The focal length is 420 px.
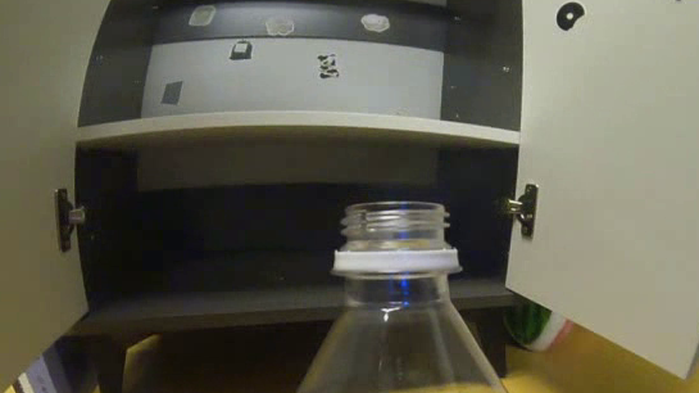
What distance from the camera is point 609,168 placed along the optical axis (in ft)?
0.919

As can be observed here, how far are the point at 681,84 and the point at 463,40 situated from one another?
45.4 centimetres

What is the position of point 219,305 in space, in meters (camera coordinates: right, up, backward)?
(-0.135, -0.118, -0.392)

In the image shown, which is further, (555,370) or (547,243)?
(555,370)

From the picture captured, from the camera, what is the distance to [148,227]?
576 millimetres

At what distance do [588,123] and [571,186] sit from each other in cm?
6.7

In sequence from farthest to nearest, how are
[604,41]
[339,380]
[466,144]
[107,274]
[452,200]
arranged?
[452,200] > [466,144] > [107,274] > [604,41] > [339,380]

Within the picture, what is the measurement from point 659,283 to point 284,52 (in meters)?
0.618

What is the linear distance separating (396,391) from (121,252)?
1.635 feet

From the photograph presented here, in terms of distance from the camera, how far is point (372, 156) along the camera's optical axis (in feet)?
2.179

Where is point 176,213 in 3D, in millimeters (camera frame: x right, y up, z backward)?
(-262, -15, -589)

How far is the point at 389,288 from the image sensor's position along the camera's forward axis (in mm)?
94

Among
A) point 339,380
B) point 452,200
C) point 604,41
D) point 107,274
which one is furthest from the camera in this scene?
point 452,200

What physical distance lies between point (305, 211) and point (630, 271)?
19.02 inches

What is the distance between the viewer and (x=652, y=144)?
0.238 metres

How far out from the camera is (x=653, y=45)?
0.235 m

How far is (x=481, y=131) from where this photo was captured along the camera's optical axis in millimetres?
413

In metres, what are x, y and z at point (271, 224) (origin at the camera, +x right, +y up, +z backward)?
(-0.121, -0.044, -0.629)

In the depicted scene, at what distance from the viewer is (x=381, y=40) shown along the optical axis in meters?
0.670

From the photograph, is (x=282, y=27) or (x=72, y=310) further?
(x=282, y=27)

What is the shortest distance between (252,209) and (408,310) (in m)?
0.552

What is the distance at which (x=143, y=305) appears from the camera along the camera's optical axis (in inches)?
15.32
